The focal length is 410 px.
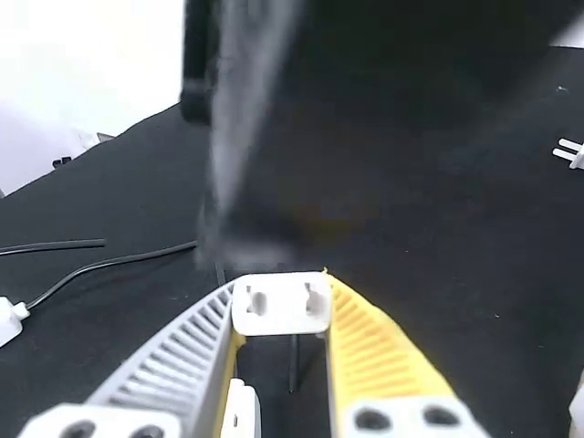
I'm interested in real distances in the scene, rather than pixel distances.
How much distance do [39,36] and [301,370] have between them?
124.7cm

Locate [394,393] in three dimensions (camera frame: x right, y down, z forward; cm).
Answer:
(2.1, 3.4, 7.9)

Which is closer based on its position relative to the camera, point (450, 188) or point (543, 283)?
point (543, 283)

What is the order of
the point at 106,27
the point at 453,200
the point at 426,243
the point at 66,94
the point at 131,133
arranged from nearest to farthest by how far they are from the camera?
the point at 426,243 < the point at 453,200 < the point at 131,133 < the point at 106,27 < the point at 66,94

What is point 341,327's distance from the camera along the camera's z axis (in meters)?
0.103

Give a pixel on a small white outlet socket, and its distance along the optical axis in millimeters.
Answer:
(281, 304), 105 millimeters

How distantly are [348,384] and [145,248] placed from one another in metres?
0.276

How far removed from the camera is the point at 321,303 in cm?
10.7

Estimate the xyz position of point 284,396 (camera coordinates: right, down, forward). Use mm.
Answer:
(1, 96, 219)

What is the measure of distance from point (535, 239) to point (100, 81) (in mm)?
1108

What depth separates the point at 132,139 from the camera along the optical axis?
0.490 metres

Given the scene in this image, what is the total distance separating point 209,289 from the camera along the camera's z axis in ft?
0.938

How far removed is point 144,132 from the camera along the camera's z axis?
0.499 m

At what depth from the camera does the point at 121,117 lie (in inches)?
45.18

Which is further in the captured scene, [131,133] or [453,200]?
[131,133]

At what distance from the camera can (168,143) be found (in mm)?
467

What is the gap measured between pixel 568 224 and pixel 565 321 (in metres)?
0.086

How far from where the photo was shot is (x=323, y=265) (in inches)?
11.34
